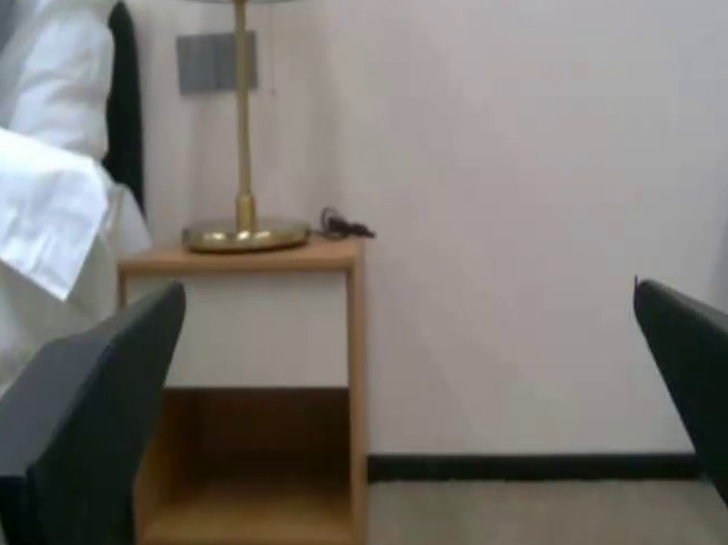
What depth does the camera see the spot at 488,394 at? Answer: The spot at 488,394 sits about 47.9 inches away.
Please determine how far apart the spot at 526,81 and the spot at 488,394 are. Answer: Close to 20.2 inches.
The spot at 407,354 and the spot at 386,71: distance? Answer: Approximately 18.2 inches.
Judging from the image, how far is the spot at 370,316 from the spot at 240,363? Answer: approx 15.5 inches
